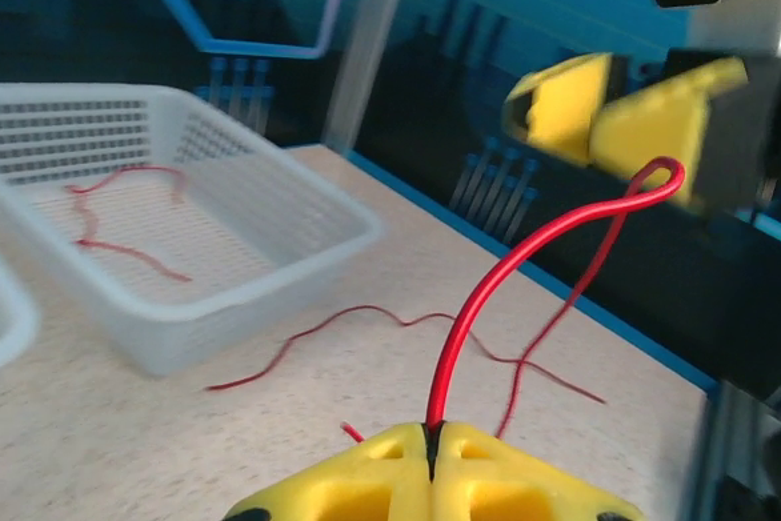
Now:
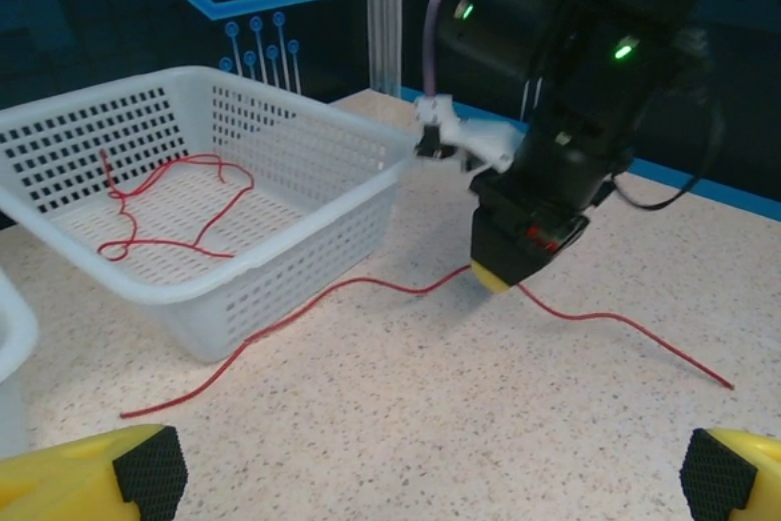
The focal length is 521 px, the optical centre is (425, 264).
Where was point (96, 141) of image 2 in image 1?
[69, 134]
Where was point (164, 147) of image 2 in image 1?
[130, 154]
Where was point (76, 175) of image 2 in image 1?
[40, 160]
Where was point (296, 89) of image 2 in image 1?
[261, 130]
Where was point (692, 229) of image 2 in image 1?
[571, 339]
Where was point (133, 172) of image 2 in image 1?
[95, 170]
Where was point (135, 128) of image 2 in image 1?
[109, 131]
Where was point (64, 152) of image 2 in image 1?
[36, 137]
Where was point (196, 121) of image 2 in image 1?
[165, 139]
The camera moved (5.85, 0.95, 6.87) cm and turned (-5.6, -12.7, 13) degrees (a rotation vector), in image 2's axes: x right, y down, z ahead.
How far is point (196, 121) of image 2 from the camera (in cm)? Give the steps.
Match in image 1: (165, 139)
Lens distortion: small
Corrected for the turn = (165, 139) rotated by (5.6, 12.7, -13) degrees = (267, 143)
Parallax in x = 267 - 196 = 71 px
Pixels from centre = 267 - 425 = -158 px
Depth = (focal length * move right - pixels from centre * move ahead) / parallax = (521 * 5.85 - (-158) * 6.87) / 71 = (3047.85 - (-1085.46)) / 71 = 4133.31 / 71 = 58.2 cm
